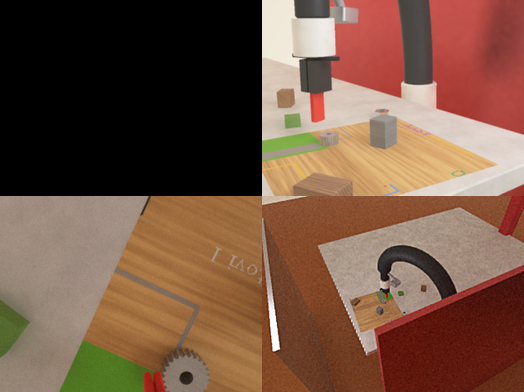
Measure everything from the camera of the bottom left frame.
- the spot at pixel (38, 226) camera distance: 172 mm
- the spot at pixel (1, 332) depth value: 163 mm
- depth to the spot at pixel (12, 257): 174 mm
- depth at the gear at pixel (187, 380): 171 mm
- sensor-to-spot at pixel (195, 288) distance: 174 mm
